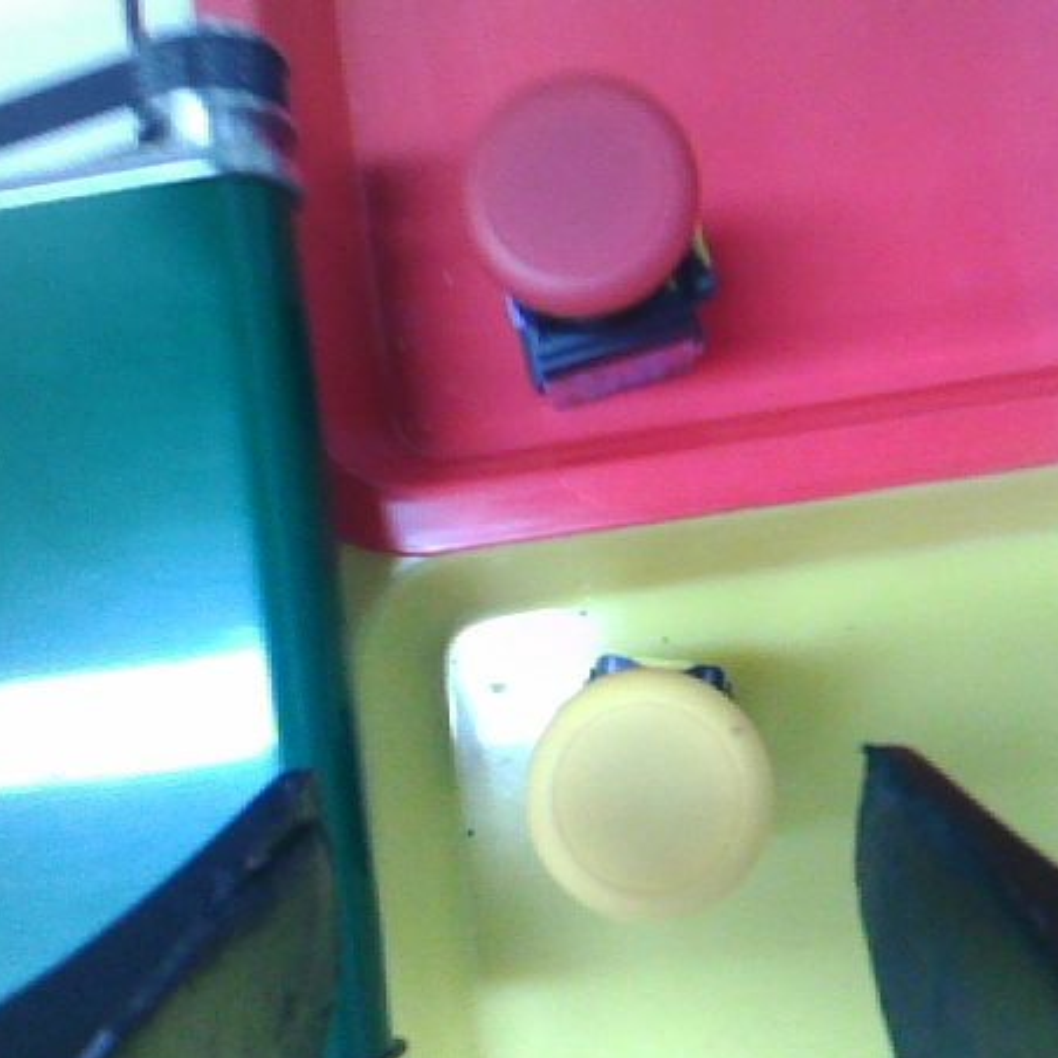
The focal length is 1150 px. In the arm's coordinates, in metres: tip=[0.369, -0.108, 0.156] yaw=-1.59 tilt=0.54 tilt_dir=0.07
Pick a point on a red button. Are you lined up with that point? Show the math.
Red button: at (581, 176)
Spot straight below the gripper: (631, 813)
Offset right in the image ≈ -0.005 m
Offset up in the image ≈ 0.101 m
Image right, in the arm's axes = (cos(yaw), sin(yaw)) = (cos(-1.59), sin(-1.59)) = (-0.019, -1.000)
Image up, in the arm's axes = (-sin(yaw), cos(yaw)) = (1.000, -0.019)
Move = offset right × image right + offset up × image up = -0.005 × (-0.019, -1.000) + 0.101 × (1.000, -0.019) = (0.101, 0.003) m
Target = tip + move = (0.369, -0.108) + (0.101, 0.003) = (0.470, -0.105) m
Length of the move = √(0.101² + 0.003²) = 0.101 m
Lined up (within 0.02 m)? 0.101 ≥ 0.02, so no
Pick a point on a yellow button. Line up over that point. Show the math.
Yellow button: at (649, 778)
Spot straight below the gripper: (631, 813)
Offset right in the image ≈ 0.003 m
Offset up in the image ≈ 0.005 m
Image right, in the arm's axes = (cos(yaw), sin(yaw)) = (cos(-1.59), sin(-1.59)) = (-0.019, -1.000)
Image up, in the arm's axes = (-sin(yaw), cos(yaw)) = (1.000, -0.019)
Move = offset right × image right + offset up × image up = 0.003 × (-0.019, -1.000) + 0.005 × (1.000, -0.019) = (0.005, -0.003) m
Target = tip + move = (0.369, -0.108) + (0.005, -0.003) = (0.374, -0.111) m
Length of the move = √(0.005² + (-0.003)²) = 0.006 m
Already lined up (within 0.02 m)? 0.006 < 0.02, so yes
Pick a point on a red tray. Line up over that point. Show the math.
Red tray: at (1024, 232)
Spot straight below the gripper: (631, 813)
Offset right in the image ≈ 0.089 m
Offset up in the image ≈ 0.122 m
Image right, in the arm's axes = (cos(yaw), sin(yaw)) = (cos(-1.59), sin(-1.59)) = (-0.019, -1.000)
Image up, in the arm's axes = (-sin(yaw), cos(yaw)) = (1.000, -0.019)
Move = offset right × image right + offset up × image up = 0.089 × (-0.019, -1.000) + 0.122 × (1.000, -0.019) = (0.120, -0.091) m
Target = tip + move = (0.369, -0.108) + (0.120, -0.091) = (0.489, -0.199) m
Length of the move = √(0.120² + (-0.091)²) = 0.151 m
Already lined up (within 0.02 m)? 0.151 ≥ 0.02, so no
